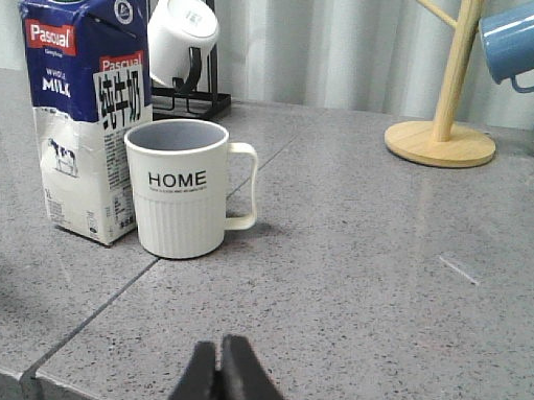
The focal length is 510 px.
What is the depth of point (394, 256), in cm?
42.6
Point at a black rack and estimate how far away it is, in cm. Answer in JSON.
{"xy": [201, 104], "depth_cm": 80.5}
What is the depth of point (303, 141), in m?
0.667
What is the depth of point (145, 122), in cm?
43.4
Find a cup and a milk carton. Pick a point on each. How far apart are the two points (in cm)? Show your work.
Cup: at (178, 156), depth ≈ 37.5 cm
Milk carton: at (88, 63), depth ≈ 36.7 cm
Difference across the image ≈ 9.0 cm
Depth difference = 37.5 - 36.7 = 0.8 cm
Total distance = sqrt(difference across the image^2 + depth difference^2) = sqrt(9.0^2 + 0.8^2) = 9.0 cm
